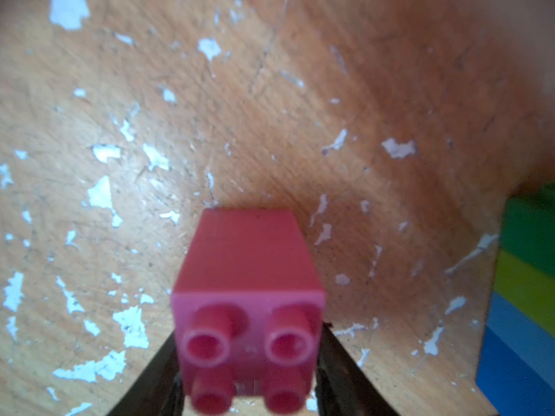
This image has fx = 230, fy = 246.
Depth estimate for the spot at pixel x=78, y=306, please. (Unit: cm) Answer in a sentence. It's 8.8 cm away.
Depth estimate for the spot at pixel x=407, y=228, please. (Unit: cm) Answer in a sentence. It's roughly 9.1 cm from the lens.
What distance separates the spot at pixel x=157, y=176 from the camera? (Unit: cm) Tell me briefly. 7.3 cm from the camera.
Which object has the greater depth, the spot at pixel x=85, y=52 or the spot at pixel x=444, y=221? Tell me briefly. The spot at pixel x=444, y=221, by depth.
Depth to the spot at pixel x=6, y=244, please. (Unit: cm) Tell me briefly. Maybe 7.5 cm.
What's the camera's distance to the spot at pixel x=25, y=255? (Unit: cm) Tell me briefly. Approximately 7.7 cm.
